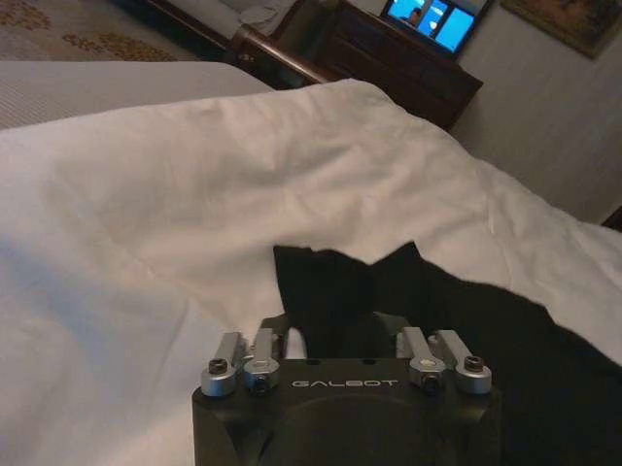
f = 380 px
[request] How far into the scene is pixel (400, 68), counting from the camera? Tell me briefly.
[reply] I'd say 2713 mm.
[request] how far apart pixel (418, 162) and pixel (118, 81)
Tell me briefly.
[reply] Somewhere around 704 mm.
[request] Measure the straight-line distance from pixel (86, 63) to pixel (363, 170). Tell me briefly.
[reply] Roughly 730 mm in a straight line.
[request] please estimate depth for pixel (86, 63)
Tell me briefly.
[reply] Pixel (86, 63) sits about 878 mm away.
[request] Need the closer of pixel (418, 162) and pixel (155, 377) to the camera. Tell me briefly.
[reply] Pixel (155, 377), by the look of it.
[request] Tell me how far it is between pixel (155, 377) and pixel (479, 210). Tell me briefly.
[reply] Looks like 676 mm.
